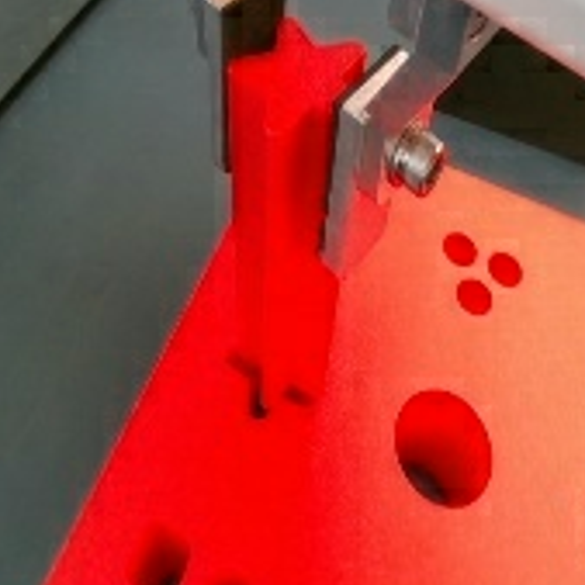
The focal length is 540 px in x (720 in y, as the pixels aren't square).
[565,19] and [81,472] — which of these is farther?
[81,472]

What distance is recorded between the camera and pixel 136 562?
7.04 inches

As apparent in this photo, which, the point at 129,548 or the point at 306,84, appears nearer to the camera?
the point at 306,84

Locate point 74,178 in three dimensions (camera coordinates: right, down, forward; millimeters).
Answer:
(-132, -52, 321)

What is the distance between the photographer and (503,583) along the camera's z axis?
0.180 meters

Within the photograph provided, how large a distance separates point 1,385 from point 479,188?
0.791ft

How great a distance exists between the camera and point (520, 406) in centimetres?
21.1

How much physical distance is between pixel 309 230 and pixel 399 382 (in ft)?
0.285

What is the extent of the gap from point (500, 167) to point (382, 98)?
26.1 centimetres

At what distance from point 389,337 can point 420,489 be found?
0.182 feet

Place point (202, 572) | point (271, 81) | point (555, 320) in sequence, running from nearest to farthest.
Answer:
point (271, 81) → point (202, 572) → point (555, 320)

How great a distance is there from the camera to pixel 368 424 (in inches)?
8.01

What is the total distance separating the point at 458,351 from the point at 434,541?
0.200ft

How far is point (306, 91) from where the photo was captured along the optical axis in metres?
0.127

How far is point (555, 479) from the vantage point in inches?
7.80

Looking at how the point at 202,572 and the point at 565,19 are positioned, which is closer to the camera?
the point at 565,19

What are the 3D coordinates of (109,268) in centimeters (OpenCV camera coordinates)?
(-10.0, -1.0, 29.1)

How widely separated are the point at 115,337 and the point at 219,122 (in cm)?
15.9

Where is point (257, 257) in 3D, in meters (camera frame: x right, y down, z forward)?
(-0.010, -0.007, 0.148)

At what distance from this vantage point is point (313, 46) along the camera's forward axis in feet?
0.443

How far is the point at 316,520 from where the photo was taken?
0.185m

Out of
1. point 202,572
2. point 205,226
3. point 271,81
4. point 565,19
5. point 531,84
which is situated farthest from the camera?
point 531,84

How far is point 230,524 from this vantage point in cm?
18.2
